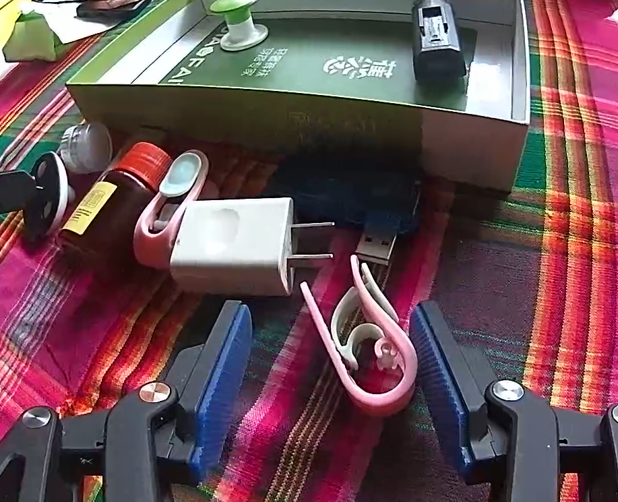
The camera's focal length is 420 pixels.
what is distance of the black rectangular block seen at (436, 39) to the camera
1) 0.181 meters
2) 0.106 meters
1
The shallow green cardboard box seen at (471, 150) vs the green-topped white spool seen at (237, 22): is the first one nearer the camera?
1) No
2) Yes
2
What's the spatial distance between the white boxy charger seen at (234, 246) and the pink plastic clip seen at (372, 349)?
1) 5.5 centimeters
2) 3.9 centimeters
1
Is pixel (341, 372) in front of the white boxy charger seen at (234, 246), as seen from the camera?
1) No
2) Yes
2
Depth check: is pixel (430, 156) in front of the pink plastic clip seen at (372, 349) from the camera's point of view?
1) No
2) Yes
1
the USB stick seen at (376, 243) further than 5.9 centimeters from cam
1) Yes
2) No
1
